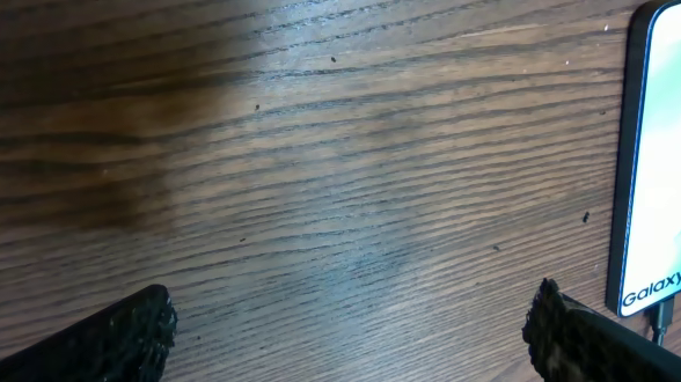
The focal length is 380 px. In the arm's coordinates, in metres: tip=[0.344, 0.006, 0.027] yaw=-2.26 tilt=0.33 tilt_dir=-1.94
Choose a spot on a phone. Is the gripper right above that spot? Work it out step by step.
Phone: at (671, 212)
Where the gripper would land: (322, 236)
Gap right in the image ≈ 0.167 m
Gap up in the image ≈ -0.013 m, after correcting for the viewing angle (in raw pixels, the point is above the landing spot)
Image right, in the arm's axes = (cos(yaw), sin(yaw)) = (cos(-2.26), sin(-2.26)) = (-0.636, -0.772)
Image up, in the arm's axes = (-sin(yaw), cos(yaw)) = (0.772, -0.636)
Move = gap right * image right + gap up * image up = 0.167 * (-0.636, -0.772) + (-0.013) * (0.772, -0.636) = (-0.116, -0.121) m
Target = tip + move = (0.344, 0.006) + (-0.116, -0.121) = (0.228, -0.115) m
Length of the move = sqrt((-0.116)^2 + (-0.121)^2) = 0.168 m
Lined up (within 0.02 m)? 0.168 >= 0.02, so no
